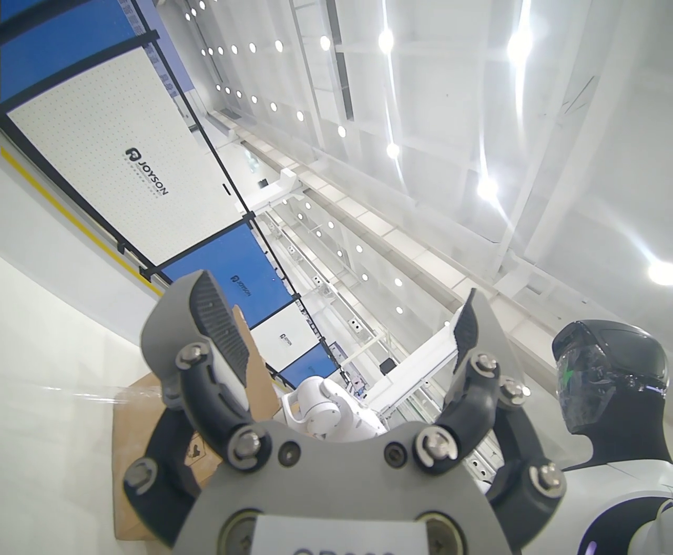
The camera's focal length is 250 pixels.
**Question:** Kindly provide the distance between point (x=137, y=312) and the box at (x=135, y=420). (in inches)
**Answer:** 76.5in

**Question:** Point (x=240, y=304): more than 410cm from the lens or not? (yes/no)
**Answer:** No

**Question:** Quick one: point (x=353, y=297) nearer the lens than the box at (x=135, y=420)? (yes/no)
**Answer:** No

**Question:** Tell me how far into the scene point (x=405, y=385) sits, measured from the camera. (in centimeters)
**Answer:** 572.3cm

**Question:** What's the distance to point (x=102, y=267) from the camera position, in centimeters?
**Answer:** 176.8cm

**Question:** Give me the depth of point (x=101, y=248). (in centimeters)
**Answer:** 188.4cm

